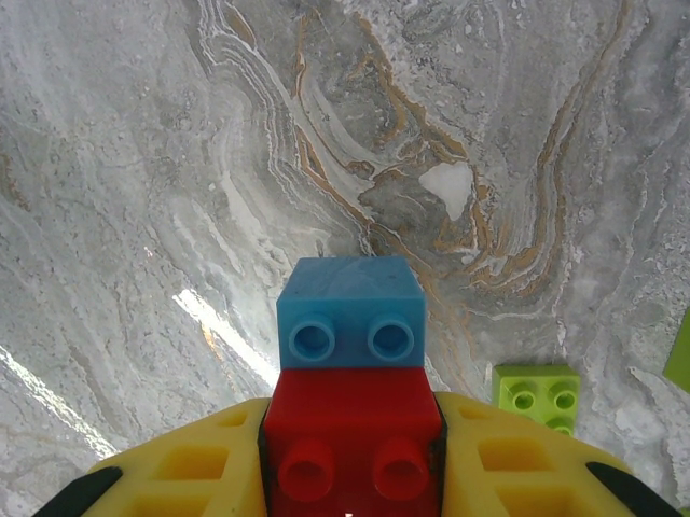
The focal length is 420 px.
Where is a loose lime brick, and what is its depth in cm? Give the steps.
Location: (536, 393)
Endpoints: (493, 393), (577, 401)
Apparent size = √((577 − 493)² + (401 − 393)²) = 84 px
True size ≈ 3.2 cm
Depth = focal length × true size / apparent size = 420 × 3.2 / 84 = 16.0 cm
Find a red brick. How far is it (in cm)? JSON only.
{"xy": [350, 432], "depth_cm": 7.5}
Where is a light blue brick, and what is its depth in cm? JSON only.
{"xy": [347, 317], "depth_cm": 8.9}
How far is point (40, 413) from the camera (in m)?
0.183
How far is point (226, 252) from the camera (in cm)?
16.5
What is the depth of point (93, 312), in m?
0.172
